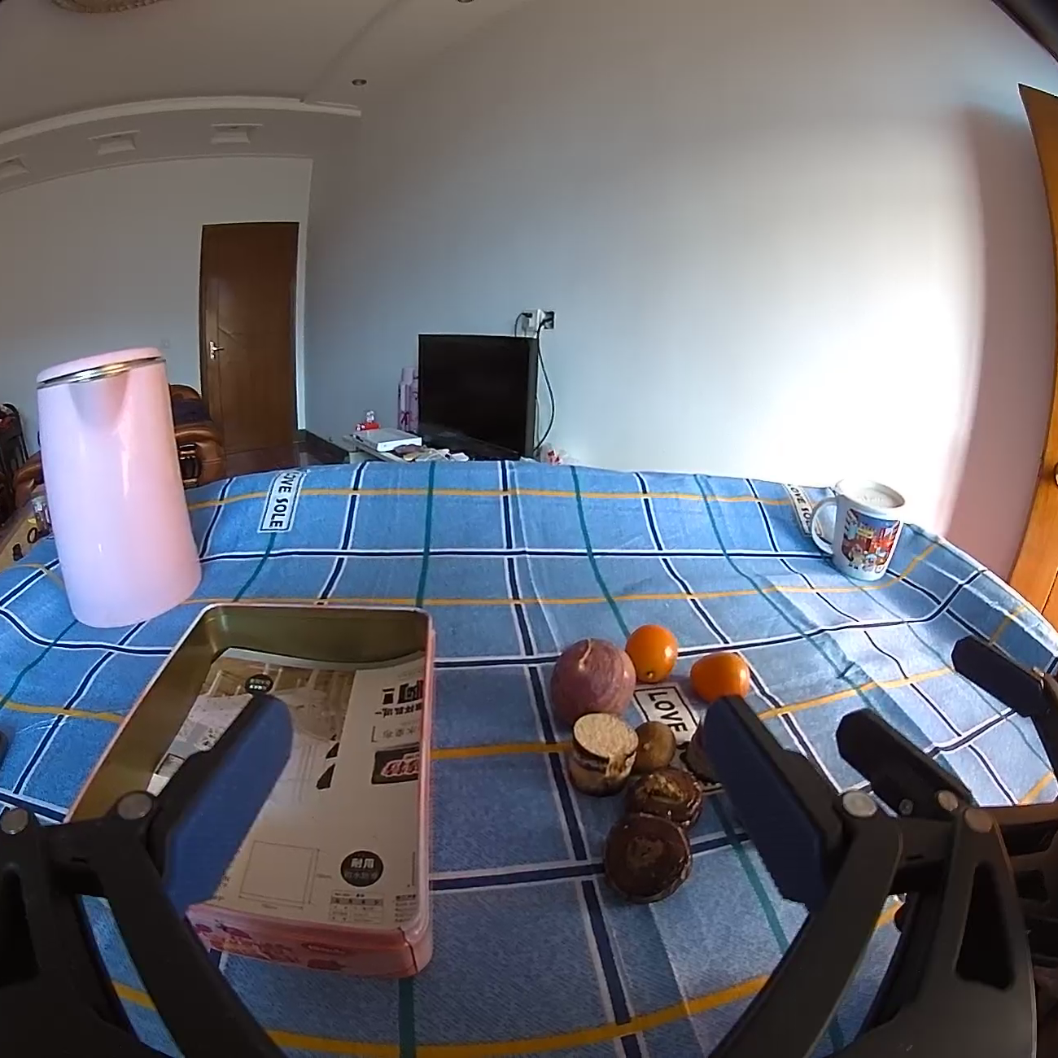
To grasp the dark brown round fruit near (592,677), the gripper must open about 47 millimetres.
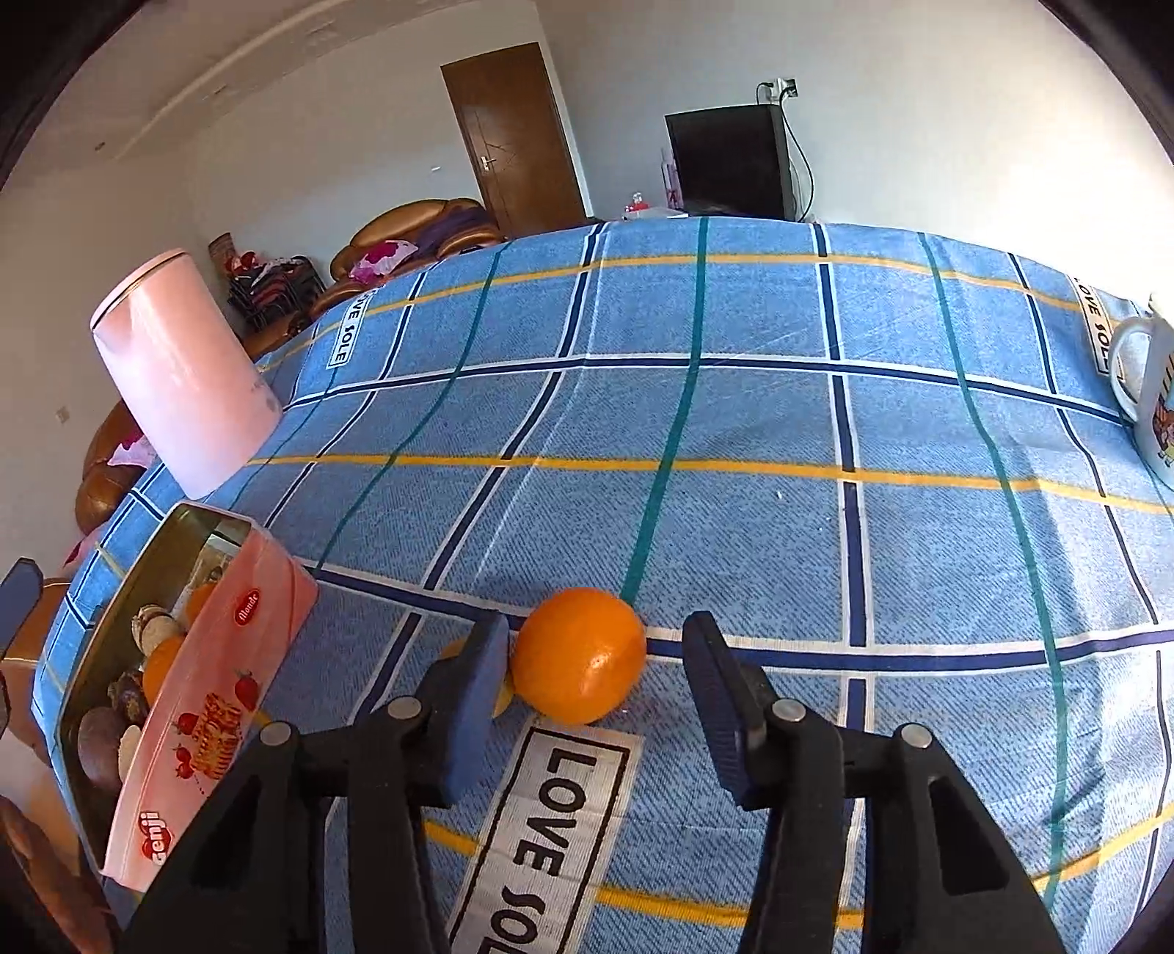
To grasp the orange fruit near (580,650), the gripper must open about 33 millimetres.
